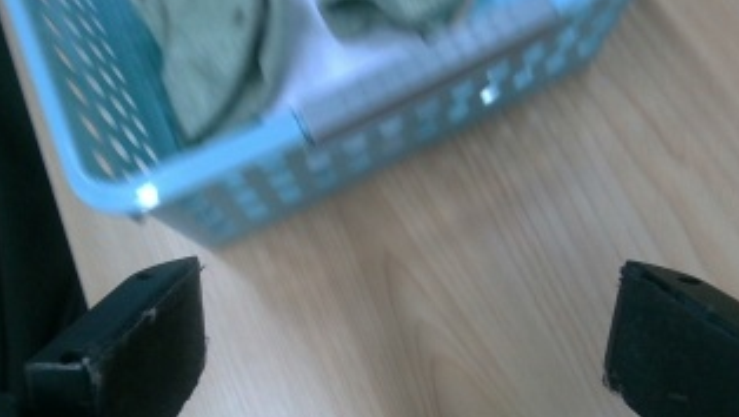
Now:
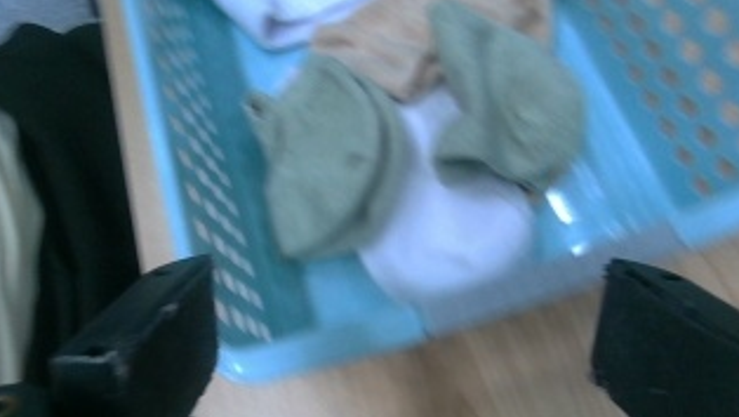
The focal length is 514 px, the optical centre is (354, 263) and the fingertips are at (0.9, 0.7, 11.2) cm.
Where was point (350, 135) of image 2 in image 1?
out of view
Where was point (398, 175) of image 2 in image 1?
[286, 24]
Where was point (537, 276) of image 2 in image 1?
[412, 57]
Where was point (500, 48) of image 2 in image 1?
out of view
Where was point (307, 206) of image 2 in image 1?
[200, 79]
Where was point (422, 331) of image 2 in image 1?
[302, 134]
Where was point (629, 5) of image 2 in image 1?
out of view
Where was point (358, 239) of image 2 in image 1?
[257, 102]
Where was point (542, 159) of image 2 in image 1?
out of view
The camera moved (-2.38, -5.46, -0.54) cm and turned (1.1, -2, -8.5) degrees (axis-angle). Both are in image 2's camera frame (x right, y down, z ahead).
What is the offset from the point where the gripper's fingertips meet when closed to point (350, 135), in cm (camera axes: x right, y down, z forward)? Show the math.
Match in image 1: out of view, so can't triangulate
Depth ≈ 20.5 cm
Right of the camera = (x - centre x) * depth / focal length = (350 - 354) * 20.5 / 514 = -0.2 cm
Down from the camera = (y - centre y) * depth / focal length = (135 - 263) * 20.5 / 514 = -5.1 cm
From the fingertips = (right, down, depth) - fingertips = (-0.2, -5.1, 20.5) - (0.9, 0.7, 11.2) = (-1.1, -5.8, 9.3) cm
Between the fingers? no
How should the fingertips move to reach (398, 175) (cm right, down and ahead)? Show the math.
Match in image 1: (286, 24)
Lens distortion: small
With the camera's turn undone = (286, 24) rotated by (-1.1, 2, 8.5) degrees = (339, 31)
Shift in y = 31 - 175 = -144 px
Pixels from centre = 31 - 263 = -232 px
Depth = (focal length * move down - pixels from centre * move ahead) / shift = (514 * (-5.46) - (-232) * (-0.54)) / (-144) = (-2806.44 - 125.28) / (-144) = -2931.72 / (-144) = 20.4 cm
Right of the camera = (x - centre x) * depth / focal length = (398 - 354) * 20.4 / 514 = 1.7 cm
Down from the camera = (y - centre y) * depth / focal length = (175 - 263) * 20.4 / 514 = -3.5 cm
From the fingertips = (right, down, depth) - fingertips = (1.7, -3.5, 20.4) - (0.9, 0.7, 11.2) = (0.8, -4.2, 9.2) cm
Between the fingers? no
